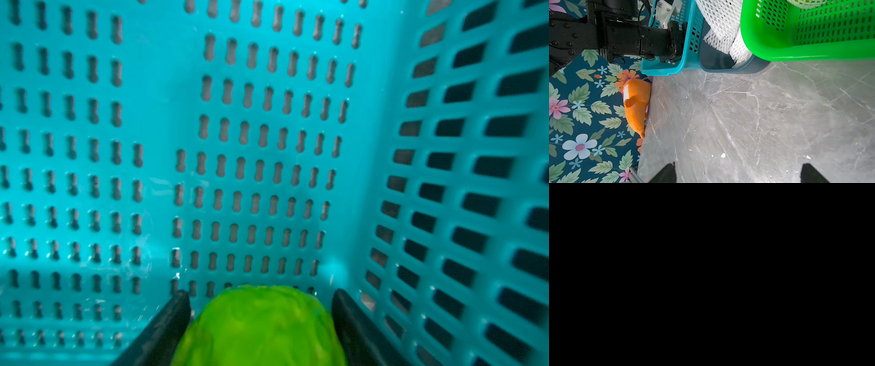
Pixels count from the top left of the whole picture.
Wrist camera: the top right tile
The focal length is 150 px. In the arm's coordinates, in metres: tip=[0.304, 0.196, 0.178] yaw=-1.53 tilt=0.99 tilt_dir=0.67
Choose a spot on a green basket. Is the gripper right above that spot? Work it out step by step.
Green basket: at (836, 48)
Spot straight below the gripper: (811, 151)
Error right in the image ≈ 0.059 m
Error up in the image ≈ 0.093 m
Image right, in the arm's axes = (cos(yaw), sin(yaw)) = (cos(-1.53), sin(-1.53)) = (0.041, -0.999)
Image up, in the arm's axes = (-sin(yaw), cos(yaw)) = (0.999, 0.041)
Move = error right · image right + error up · image up = 0.059 · (0.041, -0.999) + 0.093 · (0.999, 0.041) = (0.095, -0.055) m
New position = tip + move = (0.304, 0.196) + (0.095, -0.055) = (0.399, 0.141) m
Distance to move = √(0.095² + (-0.055)²) = 0.110 m
Lined up (within 0.02 m)? 0.110 ≥ 0.02, so no
